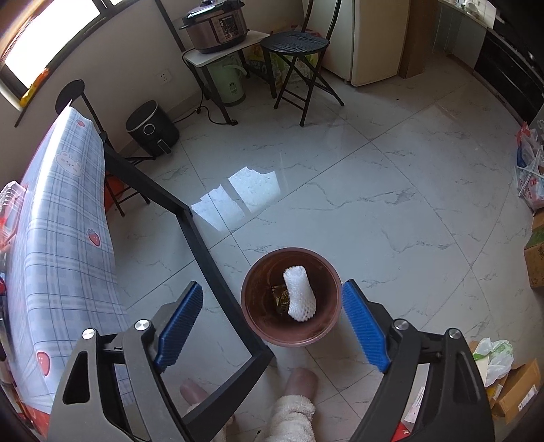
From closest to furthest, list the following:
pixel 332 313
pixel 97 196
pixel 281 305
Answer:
1. pixel 97 196
2. pixel 332 313
3. pixel 281 305

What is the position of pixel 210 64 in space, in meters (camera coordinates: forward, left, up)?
(0.812, 0.312, 0.838)

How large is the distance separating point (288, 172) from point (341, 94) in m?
0.657

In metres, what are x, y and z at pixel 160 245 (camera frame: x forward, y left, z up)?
(0.914, 0.534, -0.093)

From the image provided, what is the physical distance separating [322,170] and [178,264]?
0.766m

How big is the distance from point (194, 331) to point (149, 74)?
139.8 cm

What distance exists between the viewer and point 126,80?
76.5 cm

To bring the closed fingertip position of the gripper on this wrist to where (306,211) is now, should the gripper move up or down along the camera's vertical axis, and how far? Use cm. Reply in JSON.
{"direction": "up", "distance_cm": 9.5}

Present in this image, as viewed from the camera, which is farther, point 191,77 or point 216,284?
point 191,77

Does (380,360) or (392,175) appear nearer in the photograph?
(380,360)

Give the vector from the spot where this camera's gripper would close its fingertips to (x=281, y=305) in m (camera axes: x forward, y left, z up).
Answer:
(0.559, -0.034, -0.238)

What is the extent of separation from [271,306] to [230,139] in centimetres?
84.3

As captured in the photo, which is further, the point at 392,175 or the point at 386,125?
the point at 386,125

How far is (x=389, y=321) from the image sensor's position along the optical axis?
7.5cm

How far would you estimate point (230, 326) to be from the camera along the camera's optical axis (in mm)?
747

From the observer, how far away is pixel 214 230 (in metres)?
0.888

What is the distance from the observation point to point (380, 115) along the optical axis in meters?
0.936

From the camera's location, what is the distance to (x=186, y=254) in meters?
0.874

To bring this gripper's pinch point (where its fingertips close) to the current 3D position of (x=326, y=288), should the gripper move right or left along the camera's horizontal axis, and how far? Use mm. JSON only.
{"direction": "right", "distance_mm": 160}

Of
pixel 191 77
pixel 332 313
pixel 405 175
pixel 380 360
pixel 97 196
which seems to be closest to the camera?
pixel 380 360

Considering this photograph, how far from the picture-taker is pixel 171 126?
1.032 meters

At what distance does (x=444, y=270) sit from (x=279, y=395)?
2.799ft

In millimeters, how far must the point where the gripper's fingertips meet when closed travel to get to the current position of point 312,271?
496

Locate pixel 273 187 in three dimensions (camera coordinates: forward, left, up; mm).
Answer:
(899, -13, 167)

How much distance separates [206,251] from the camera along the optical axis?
2.664 feet

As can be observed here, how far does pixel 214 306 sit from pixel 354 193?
73.9 centimetres

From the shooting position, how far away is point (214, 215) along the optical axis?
0.909 meters
